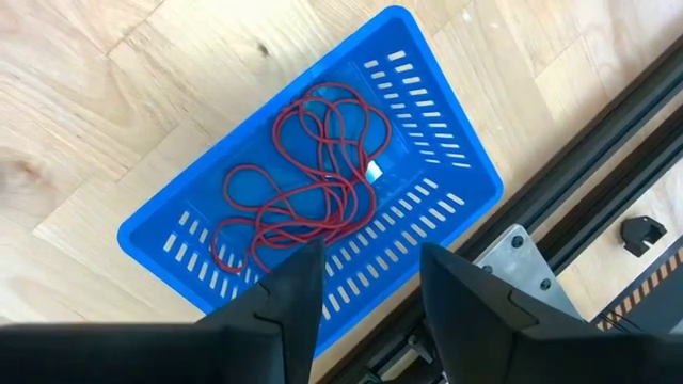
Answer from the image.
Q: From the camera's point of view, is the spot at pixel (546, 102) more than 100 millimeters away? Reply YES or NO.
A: YES
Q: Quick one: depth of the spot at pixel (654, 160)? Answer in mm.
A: 272 millimeters
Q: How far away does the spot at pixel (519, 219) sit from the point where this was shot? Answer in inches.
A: 9.7 inches
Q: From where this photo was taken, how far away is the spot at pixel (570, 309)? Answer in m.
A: 0.285 meters
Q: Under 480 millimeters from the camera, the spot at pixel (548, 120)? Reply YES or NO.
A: YES
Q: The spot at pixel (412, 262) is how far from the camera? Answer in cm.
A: 18.4 centimeters
